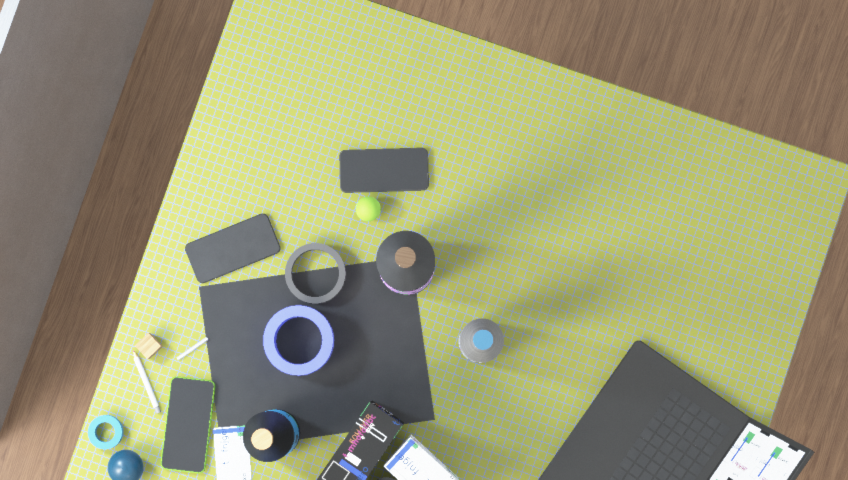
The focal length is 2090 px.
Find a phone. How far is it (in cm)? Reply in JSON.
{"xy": [384, 170], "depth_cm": 334.8}
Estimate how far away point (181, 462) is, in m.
3.32
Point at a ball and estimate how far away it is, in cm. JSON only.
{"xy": [125, 466], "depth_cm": 327.0}
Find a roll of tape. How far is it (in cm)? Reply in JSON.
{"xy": [297, 255], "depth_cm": 332.3}
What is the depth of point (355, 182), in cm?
334.7
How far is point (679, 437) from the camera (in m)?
3.32
